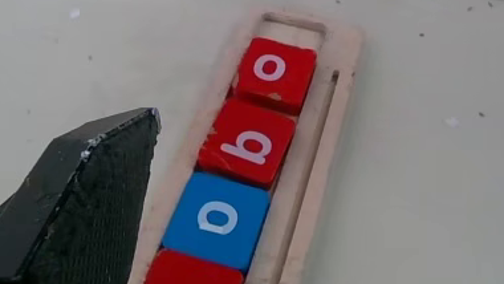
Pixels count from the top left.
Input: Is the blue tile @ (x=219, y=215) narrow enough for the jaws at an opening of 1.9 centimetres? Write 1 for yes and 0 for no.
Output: 0
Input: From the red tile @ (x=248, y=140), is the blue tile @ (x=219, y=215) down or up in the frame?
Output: down
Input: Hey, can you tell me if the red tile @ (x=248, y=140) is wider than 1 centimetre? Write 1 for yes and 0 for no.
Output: 1
